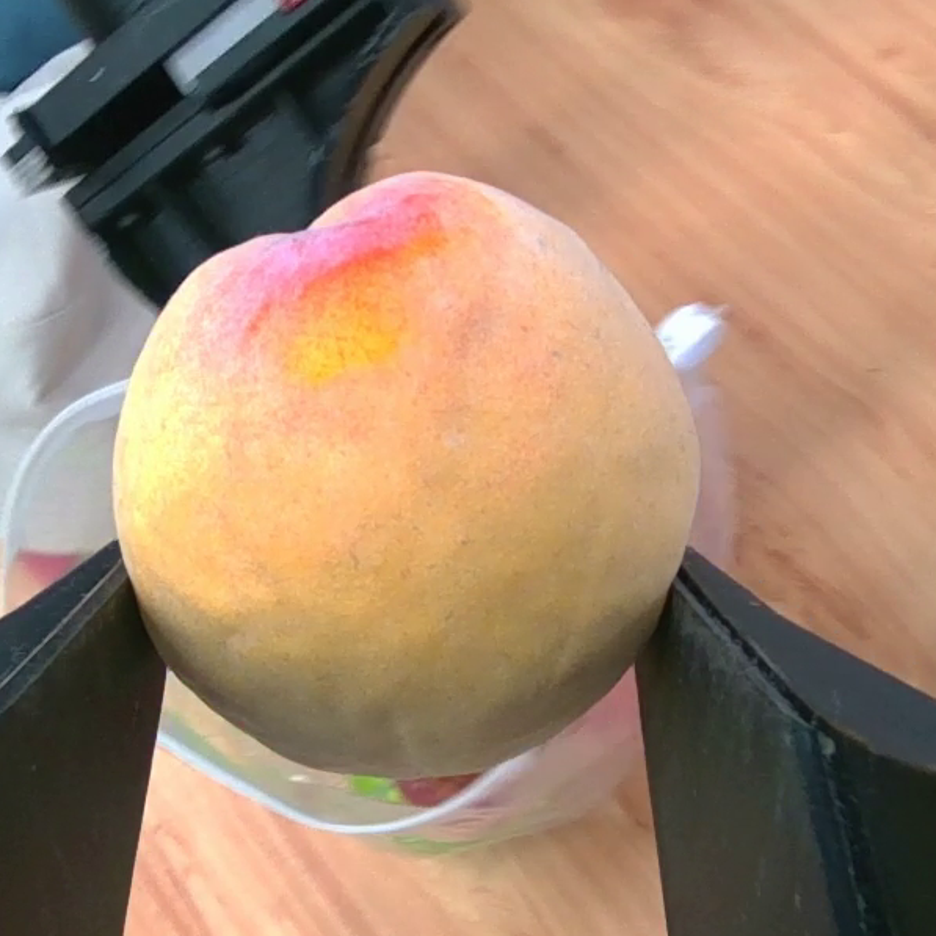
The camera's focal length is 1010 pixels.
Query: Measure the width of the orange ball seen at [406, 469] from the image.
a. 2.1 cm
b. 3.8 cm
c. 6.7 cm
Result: c.
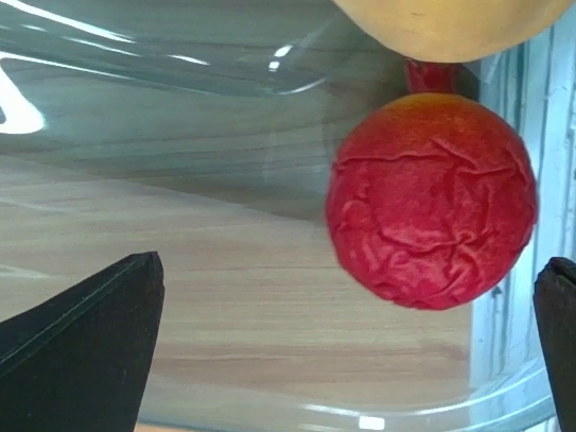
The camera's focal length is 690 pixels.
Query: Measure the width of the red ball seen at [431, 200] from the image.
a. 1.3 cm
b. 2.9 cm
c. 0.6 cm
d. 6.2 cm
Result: d.
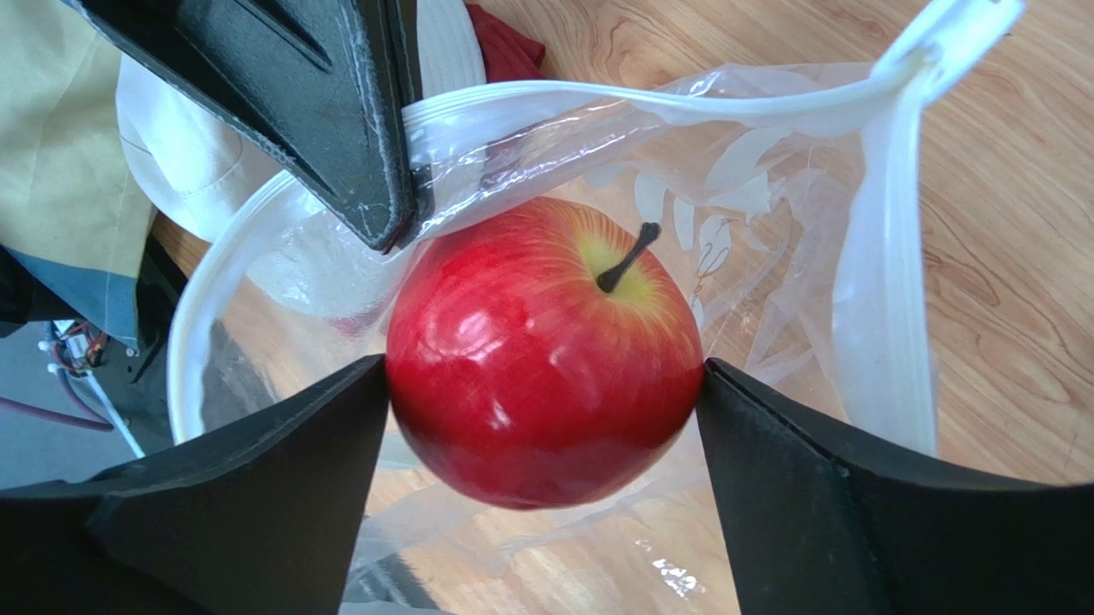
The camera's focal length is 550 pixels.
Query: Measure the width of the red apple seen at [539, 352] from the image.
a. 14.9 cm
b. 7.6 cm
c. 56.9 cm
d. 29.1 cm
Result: b.
